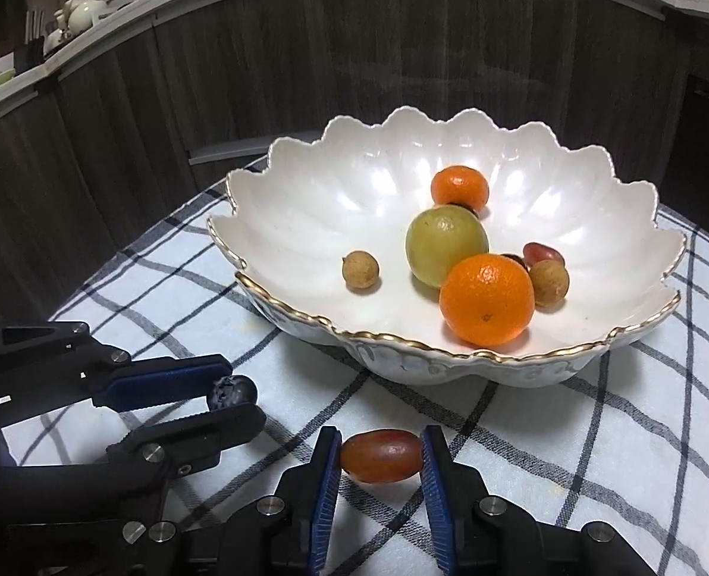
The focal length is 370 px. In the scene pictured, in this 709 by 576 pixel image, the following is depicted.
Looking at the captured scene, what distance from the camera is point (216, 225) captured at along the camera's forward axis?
18.2 centimetres

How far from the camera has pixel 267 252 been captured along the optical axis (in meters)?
0.219

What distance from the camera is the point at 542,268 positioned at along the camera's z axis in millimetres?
186

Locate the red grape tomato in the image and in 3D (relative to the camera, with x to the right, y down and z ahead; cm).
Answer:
[382, 455], at (0.8, 5.1, 10.3)

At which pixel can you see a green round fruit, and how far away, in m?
(446, 248), 0.182 m

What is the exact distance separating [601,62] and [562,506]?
0.678 meters

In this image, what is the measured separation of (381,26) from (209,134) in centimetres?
40.5

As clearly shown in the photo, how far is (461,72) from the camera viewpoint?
530mm

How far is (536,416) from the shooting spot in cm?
15.1

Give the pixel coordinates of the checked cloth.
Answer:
(702, 434)

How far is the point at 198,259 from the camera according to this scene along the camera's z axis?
279mm

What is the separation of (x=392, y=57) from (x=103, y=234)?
899 mm

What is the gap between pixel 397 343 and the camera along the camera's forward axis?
0.108m

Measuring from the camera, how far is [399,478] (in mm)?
102

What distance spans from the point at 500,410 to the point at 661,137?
27.95 inches

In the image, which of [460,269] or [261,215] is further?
[261,215]

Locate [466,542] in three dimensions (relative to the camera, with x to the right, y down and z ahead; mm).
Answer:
(23, 54, 61)

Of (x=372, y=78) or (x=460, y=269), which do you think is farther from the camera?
(x=372, y=78)

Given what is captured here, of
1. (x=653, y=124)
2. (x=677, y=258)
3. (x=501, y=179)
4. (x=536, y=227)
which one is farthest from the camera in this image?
(x=653, y=124)

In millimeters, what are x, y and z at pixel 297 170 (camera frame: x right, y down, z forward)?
(-45, -93, 277)
